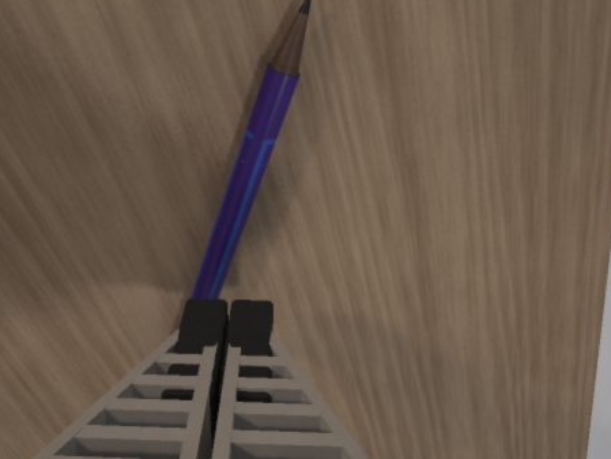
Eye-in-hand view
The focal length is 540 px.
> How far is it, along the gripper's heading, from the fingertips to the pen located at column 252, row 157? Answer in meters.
0.010 m
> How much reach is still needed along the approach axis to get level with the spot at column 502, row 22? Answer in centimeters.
2.2 cm
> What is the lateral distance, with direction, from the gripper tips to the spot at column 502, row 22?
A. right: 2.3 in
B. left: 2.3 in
A
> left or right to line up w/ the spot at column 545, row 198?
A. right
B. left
A
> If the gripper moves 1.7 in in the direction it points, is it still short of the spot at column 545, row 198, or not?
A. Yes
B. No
B
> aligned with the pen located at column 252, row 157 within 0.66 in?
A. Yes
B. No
B
